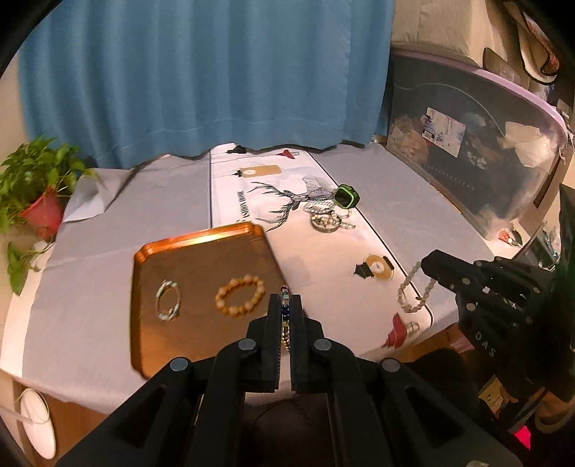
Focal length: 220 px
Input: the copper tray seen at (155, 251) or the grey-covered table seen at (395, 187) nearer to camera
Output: The copper tray
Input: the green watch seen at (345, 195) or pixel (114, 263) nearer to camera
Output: Pixel (114, 263)
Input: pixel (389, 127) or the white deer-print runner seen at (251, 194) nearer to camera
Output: The white deer-print runner seen at (251, 194)
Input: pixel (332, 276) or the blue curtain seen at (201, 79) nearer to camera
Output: Pixel (332, 276)
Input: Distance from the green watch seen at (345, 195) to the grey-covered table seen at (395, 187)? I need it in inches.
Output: Roughly 8.8 in
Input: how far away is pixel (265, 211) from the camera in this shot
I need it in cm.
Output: Roughly 47.0 cm
